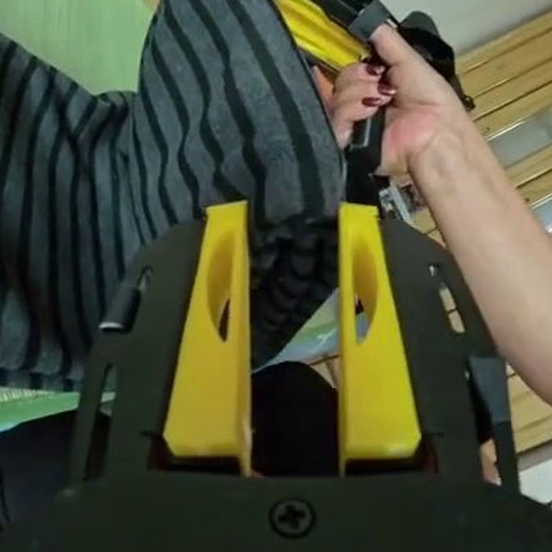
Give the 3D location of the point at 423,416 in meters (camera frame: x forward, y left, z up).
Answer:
(0.069, -0.027, -0.027)

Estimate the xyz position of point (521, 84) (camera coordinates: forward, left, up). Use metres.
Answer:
(1.472, -1.156, 0.867)

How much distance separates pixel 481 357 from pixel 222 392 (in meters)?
0.054

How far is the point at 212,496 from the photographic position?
5.4 centimetres

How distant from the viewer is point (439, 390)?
0.072 m

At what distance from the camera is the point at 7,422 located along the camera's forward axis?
290 millimetres

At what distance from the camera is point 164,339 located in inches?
3.26

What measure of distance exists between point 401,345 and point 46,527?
7.4 cm

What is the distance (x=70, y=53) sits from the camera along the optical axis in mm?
453

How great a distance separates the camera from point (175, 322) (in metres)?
0.086

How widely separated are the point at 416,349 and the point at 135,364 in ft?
0.192

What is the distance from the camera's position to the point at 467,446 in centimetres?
6.4

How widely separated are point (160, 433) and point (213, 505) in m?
0.020

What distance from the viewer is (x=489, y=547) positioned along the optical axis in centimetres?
4.5

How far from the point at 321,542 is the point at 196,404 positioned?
0.114ft

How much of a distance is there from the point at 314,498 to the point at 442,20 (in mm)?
1949

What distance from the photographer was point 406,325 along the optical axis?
8.4 centimetres

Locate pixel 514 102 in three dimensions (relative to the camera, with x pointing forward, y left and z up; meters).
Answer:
(1.487, -1.105, 0.772)
